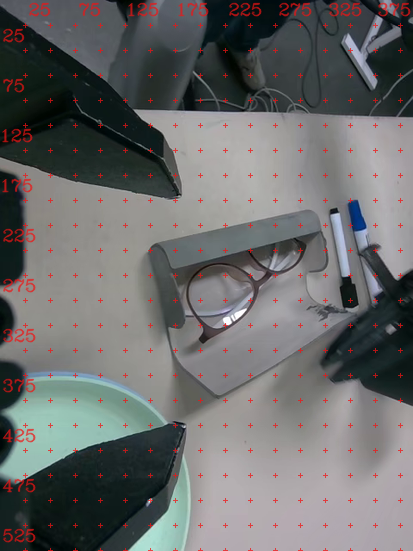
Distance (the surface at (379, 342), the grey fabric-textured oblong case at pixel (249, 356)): 9.3 centimeters
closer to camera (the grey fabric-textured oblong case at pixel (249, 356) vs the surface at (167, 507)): the surface at (167, 507)
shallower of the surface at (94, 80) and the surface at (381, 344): the surface at (94, 80)
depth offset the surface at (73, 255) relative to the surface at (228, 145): -6.0 centimeters
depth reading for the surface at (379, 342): 23.8 centimeters
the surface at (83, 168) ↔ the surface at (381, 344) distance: 23.2 centimeters
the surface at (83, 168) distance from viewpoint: 8.0 centimeters
